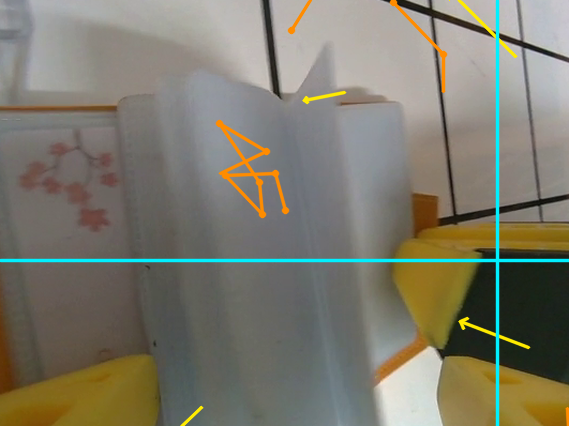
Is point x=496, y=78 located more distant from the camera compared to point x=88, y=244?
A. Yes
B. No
A.
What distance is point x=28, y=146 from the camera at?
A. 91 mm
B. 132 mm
A.
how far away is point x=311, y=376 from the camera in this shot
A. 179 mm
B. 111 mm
B.
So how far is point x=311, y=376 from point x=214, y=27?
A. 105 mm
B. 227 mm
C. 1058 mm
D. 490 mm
A.
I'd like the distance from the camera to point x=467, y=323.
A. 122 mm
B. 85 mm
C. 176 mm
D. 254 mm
A.
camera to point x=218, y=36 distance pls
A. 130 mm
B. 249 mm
A.
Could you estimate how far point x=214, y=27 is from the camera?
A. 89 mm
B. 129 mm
B.
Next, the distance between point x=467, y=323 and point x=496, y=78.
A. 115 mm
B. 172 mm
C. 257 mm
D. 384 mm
B.
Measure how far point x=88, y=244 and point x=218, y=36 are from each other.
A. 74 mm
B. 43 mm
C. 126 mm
A.
